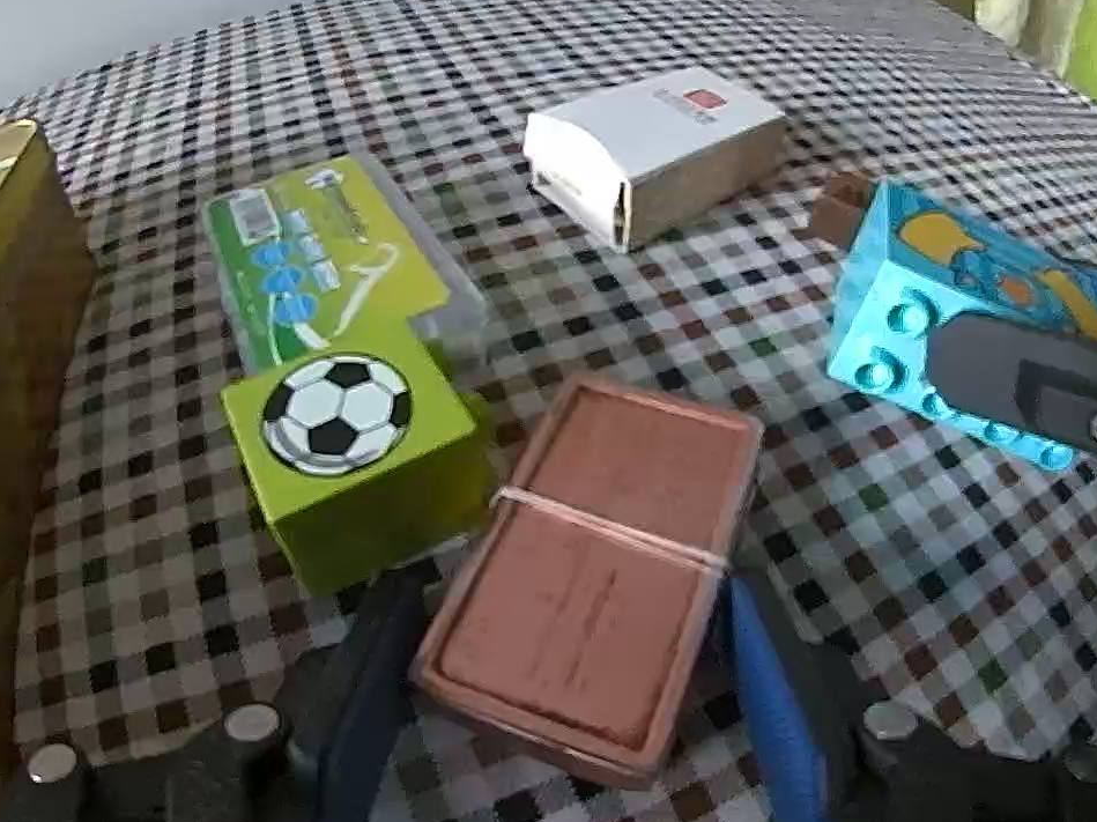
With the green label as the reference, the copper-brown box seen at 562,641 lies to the right in the picture.
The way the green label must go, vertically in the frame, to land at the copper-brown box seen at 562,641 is down.
